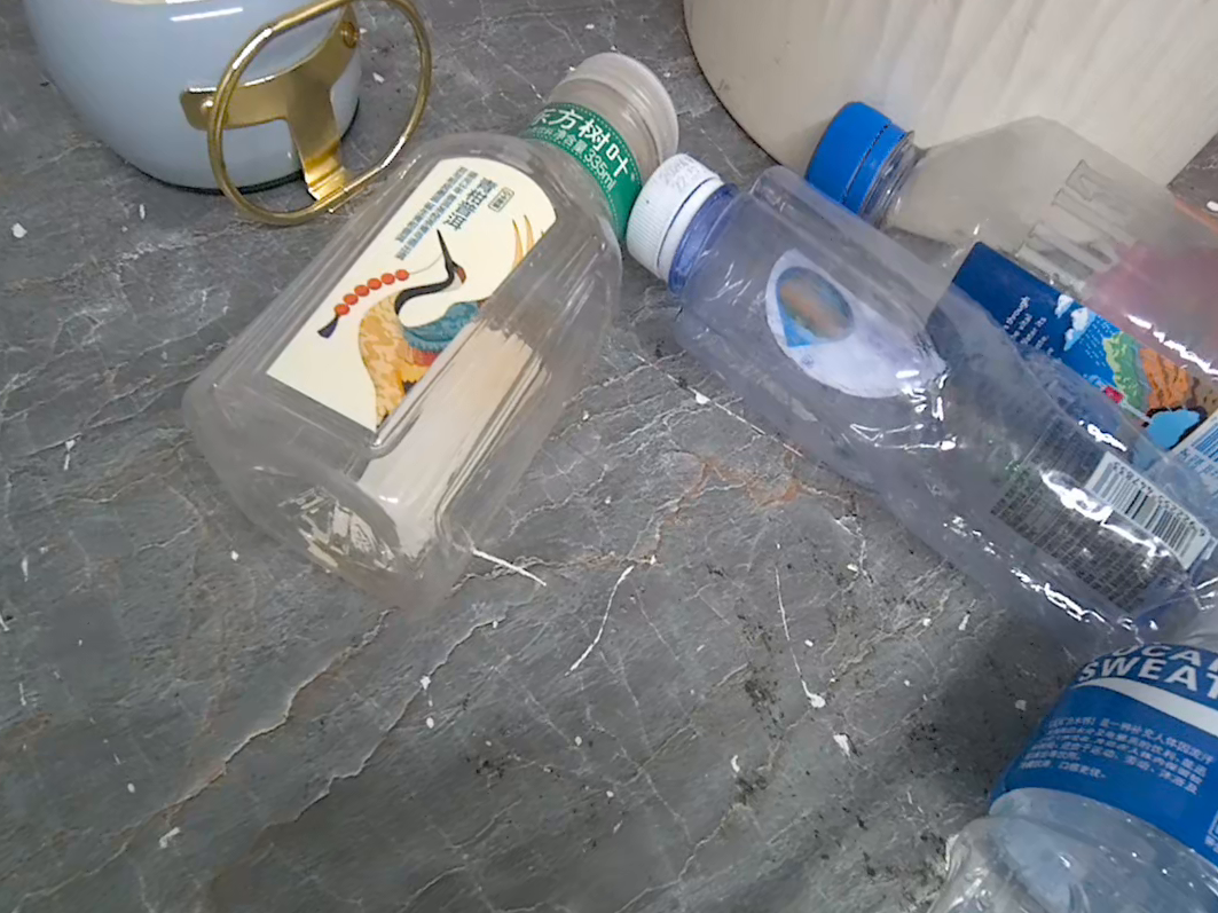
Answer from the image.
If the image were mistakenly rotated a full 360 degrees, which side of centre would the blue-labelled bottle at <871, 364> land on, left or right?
Right.
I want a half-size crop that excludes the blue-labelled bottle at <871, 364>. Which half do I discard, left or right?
Right.
